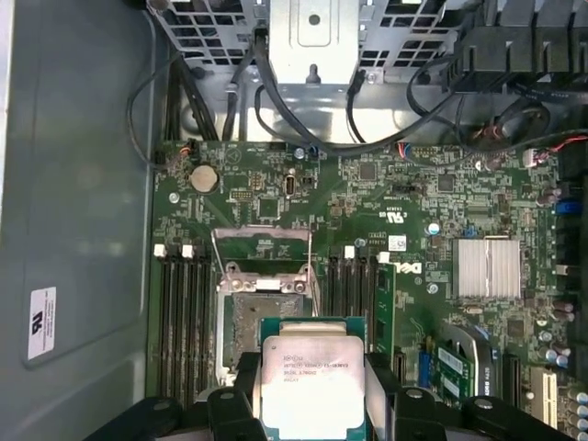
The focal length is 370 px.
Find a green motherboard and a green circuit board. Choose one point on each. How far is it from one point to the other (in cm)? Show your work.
Green motherboard: at (390, 224), depth: about 27.1 cm
Green circuit board: at (377, 202), depth: about 27.2 cm
Gap in the image plane: about 1.9 cm
Depth gap = 27.2 - 27.1 = 0.1 cm
Total distance = sqrt(gap in the image plane^2 + depth gap^2) = sqrt(1.9^2 + 0.1^2) = 1.9 cm
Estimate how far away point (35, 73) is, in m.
0.149
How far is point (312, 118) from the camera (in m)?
0.290
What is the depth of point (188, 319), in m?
0.269
